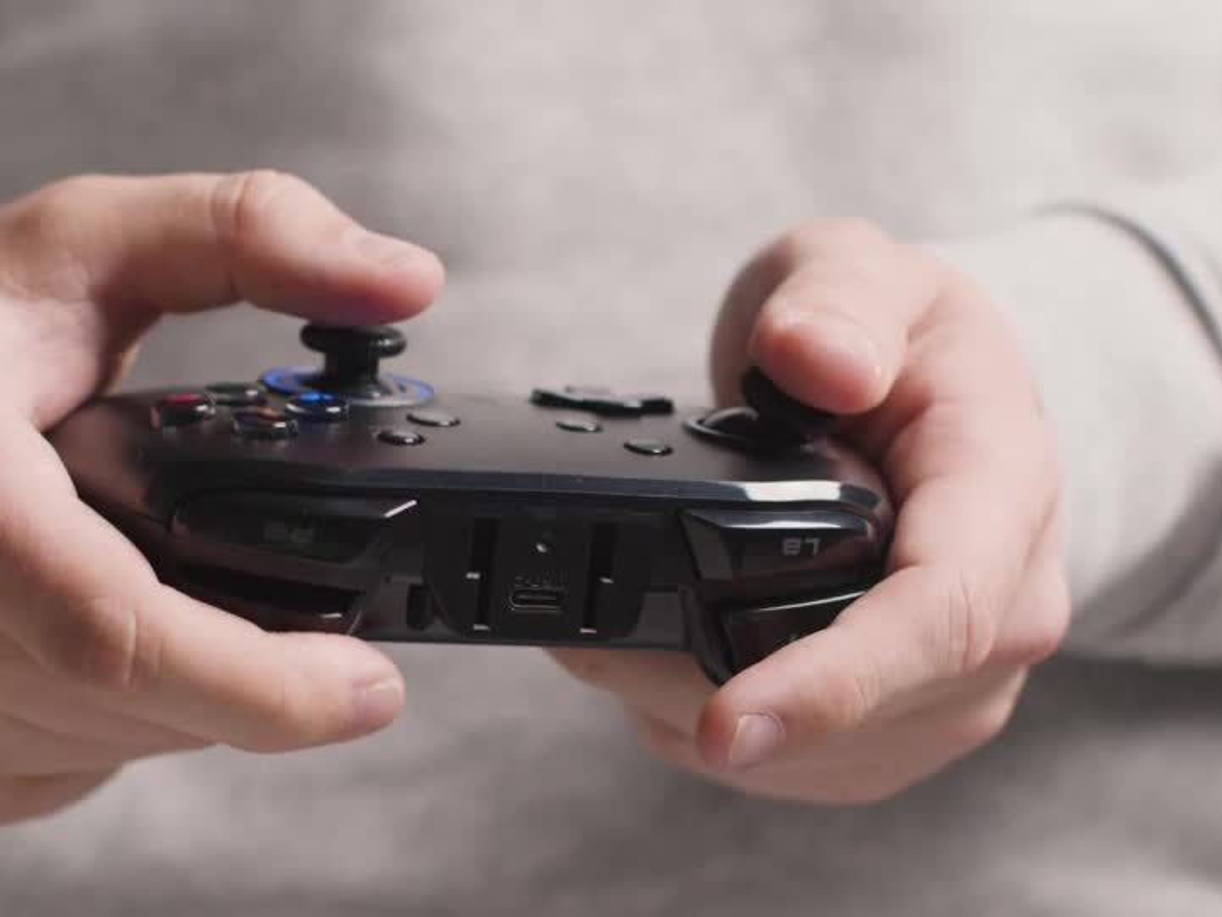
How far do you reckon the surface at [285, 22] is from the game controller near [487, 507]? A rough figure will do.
around 23 cm
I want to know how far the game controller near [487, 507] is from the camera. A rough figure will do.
around 54 cm
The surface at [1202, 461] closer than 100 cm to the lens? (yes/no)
yes
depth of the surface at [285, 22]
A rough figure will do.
around 73 cm
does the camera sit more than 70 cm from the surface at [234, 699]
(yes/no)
no
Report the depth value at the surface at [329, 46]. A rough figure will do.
around 73 cm
